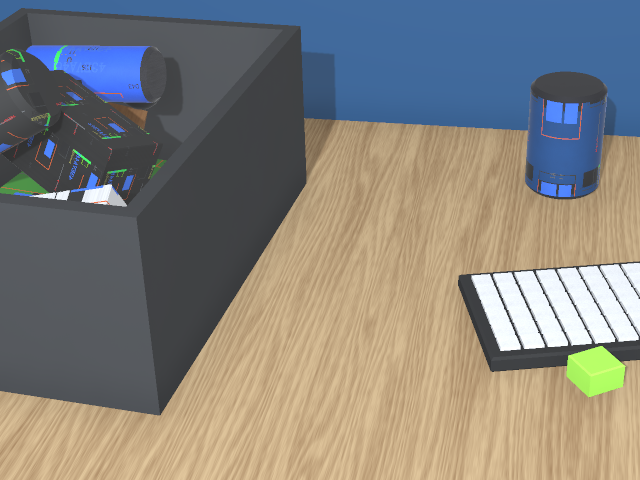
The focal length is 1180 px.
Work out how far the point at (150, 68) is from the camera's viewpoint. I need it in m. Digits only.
1.100
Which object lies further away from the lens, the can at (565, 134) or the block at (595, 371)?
can
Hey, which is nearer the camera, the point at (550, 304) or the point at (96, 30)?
point at (550, 304)
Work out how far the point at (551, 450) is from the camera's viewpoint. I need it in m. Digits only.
0.843
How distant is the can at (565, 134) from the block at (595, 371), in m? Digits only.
0.322
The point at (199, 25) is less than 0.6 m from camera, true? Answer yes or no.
No
